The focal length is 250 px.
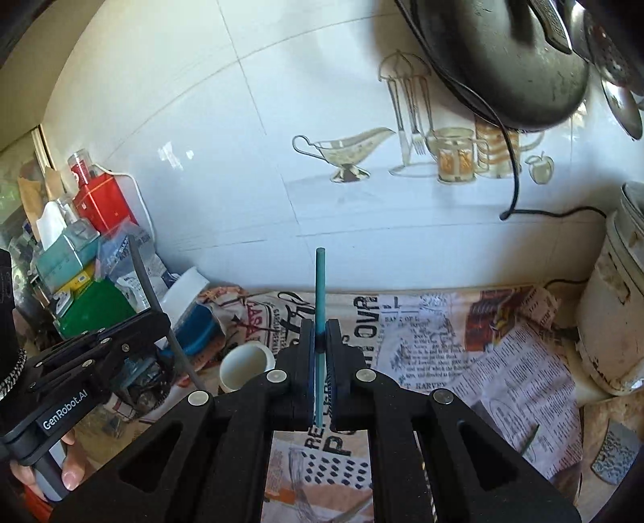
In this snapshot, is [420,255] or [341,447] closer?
[341,447]

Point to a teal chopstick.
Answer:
(320, 281)

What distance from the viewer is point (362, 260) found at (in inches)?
15.86

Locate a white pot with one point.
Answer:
(615, 314)

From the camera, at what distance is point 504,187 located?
251mm

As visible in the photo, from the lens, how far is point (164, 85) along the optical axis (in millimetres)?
267

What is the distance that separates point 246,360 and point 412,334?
27.7cm

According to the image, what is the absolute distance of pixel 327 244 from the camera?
0.40 m

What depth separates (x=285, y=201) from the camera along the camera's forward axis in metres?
0.37

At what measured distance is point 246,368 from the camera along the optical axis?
356 mm

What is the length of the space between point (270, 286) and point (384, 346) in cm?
25.8

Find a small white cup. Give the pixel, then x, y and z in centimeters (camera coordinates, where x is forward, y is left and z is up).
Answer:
(243,368), at (35.5, 11.3, -16.0)

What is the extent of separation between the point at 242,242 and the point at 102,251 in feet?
1.02

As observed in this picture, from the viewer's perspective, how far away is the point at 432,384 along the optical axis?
0.31 m

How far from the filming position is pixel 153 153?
0.36 m

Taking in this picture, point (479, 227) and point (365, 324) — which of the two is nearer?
point (479, 227)

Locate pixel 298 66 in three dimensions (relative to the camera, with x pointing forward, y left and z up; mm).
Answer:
(230, 21, 244)

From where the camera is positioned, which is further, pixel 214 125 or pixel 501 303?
pixel 501 303

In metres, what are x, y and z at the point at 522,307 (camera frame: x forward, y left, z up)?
(0.322, -0.367, -0.074)

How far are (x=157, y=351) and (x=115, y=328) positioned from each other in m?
0.38
